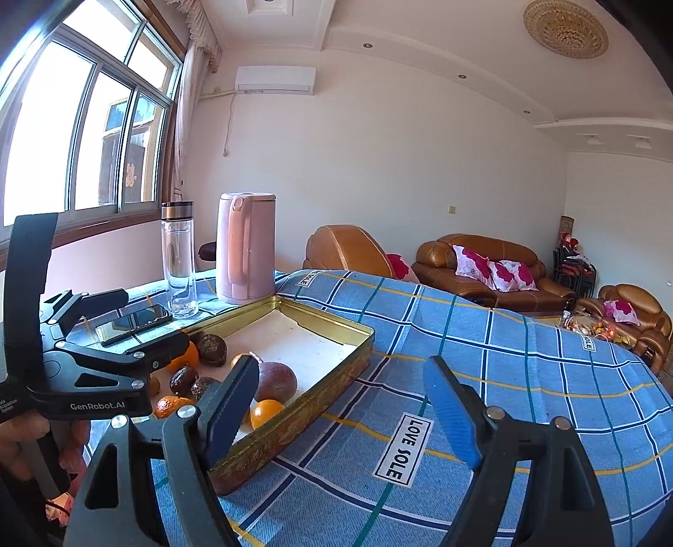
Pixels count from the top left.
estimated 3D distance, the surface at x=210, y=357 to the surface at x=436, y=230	288 centimetres
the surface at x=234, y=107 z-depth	197 centimetres
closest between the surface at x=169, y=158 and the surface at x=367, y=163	the surface at x=169, y=158
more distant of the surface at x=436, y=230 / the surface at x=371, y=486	the surface at x=436, y=230
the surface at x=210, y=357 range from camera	29 centimetres
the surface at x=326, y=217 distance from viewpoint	254 centimetres
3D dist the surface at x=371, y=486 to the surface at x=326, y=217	253 centimetres
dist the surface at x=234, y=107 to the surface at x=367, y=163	152 centimetres
